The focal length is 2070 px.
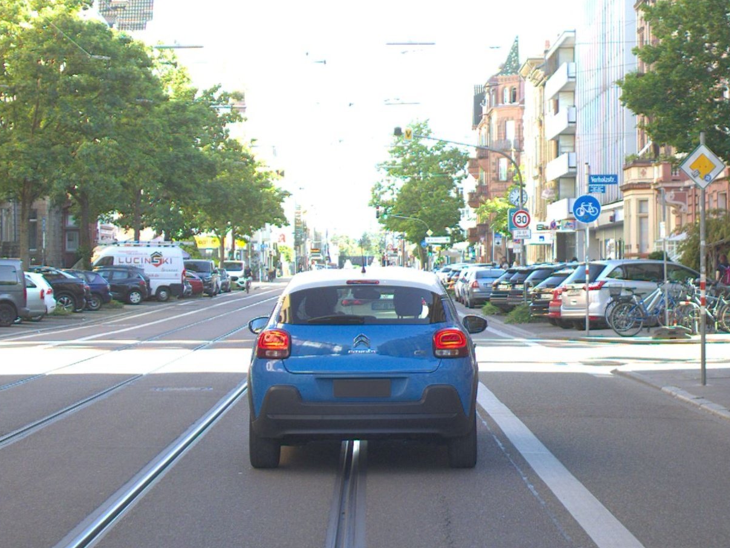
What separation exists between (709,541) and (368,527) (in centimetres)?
195

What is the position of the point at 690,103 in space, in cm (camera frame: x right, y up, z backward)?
(818, 425, -5198)

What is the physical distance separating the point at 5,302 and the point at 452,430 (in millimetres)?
36408

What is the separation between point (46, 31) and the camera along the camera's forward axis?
6093 cm

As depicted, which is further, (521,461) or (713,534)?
(521,461)

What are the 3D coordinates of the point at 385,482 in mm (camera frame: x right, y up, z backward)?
(143, -1444, -14449)

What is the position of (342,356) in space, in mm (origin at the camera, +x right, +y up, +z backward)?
(-163, -576, -14651)

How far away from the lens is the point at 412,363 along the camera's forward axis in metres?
14.6

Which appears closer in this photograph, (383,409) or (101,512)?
(101,512)

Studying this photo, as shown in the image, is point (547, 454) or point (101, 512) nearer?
point (101, 512)

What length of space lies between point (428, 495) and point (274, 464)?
172 cm

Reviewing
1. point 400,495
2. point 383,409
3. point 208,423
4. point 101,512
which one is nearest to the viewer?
point 101,512

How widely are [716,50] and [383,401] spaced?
39214mm

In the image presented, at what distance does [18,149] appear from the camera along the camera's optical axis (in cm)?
5970

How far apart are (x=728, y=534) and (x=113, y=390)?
14.1 metres

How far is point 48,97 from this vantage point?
6140 centimetres

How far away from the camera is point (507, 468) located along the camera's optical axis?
1545 cm

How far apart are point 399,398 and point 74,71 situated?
47.4m

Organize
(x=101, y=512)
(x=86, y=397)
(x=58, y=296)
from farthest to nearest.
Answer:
(x=58, y=296), (x=86, y=397), (x=101, y=512)

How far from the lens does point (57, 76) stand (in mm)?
60126

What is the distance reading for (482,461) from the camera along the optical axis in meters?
14.8

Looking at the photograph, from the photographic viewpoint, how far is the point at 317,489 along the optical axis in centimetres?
1392

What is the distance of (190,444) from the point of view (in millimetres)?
17674
